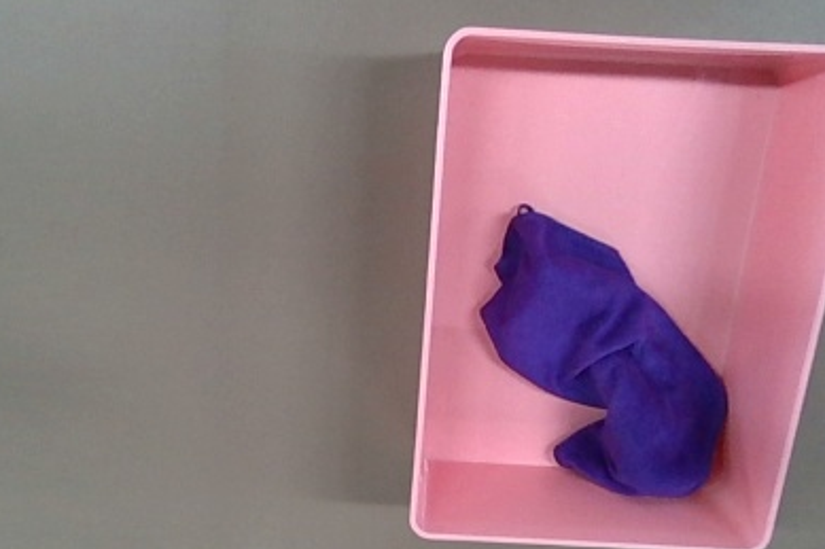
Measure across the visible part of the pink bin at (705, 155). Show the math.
Physical size: about 25.2 cm
Edge pixels: (429, 277), (823, 305)
Apparent size = sqrt((823 - 429)^2 + (305 - 277)^2) = 395 px
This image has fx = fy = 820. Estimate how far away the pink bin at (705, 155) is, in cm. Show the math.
Depth = focal length * physical size / apparent size = 820 * 25.2 / 395 = 52.3 cm
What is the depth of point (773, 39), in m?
0.534
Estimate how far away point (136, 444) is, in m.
0.649
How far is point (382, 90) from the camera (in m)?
0.554
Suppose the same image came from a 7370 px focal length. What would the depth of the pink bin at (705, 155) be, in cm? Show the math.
Depth = focal length * physical size / apparent size = 7370 * 25.2 / 395 = 470.2 cm
